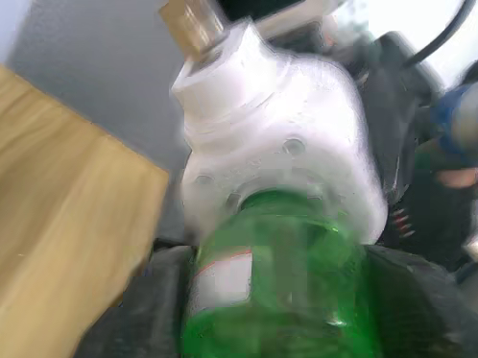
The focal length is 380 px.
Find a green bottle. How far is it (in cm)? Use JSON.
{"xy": [278, 312], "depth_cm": 6.9}
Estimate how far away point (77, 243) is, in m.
0.371
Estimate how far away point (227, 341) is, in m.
0.075
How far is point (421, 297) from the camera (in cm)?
6.7
